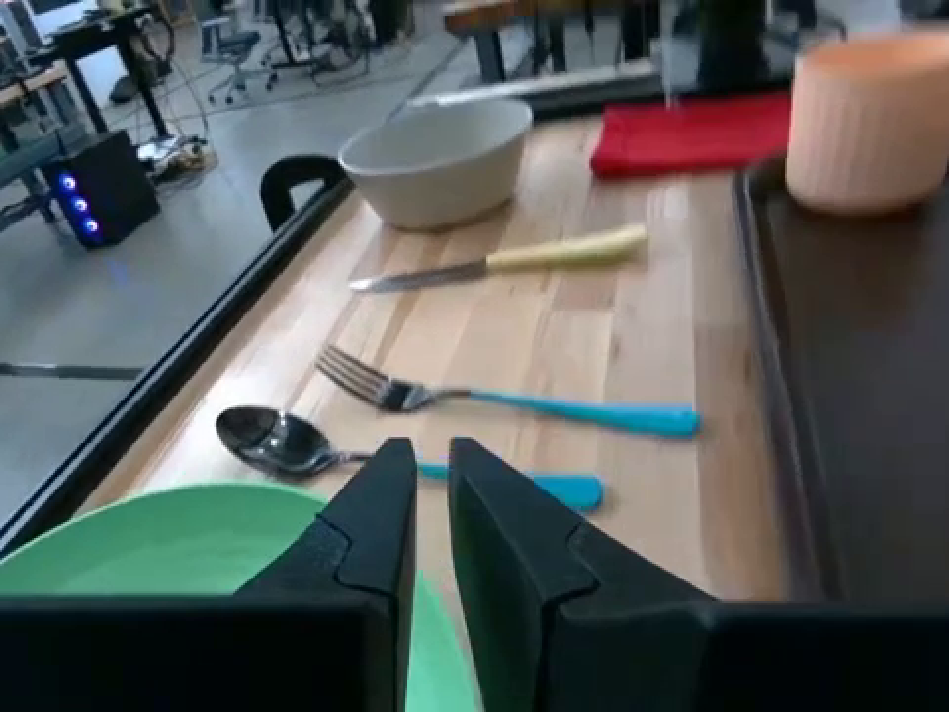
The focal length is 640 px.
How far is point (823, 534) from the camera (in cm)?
22.7
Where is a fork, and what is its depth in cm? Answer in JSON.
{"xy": [400, 396], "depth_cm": 36.1}
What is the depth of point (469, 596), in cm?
9.3
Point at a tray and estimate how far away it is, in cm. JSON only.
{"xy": [878, 295], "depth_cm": 33.0}
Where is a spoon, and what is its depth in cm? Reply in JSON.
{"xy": [277, 444], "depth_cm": 33.2}
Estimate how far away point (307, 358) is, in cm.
42.2
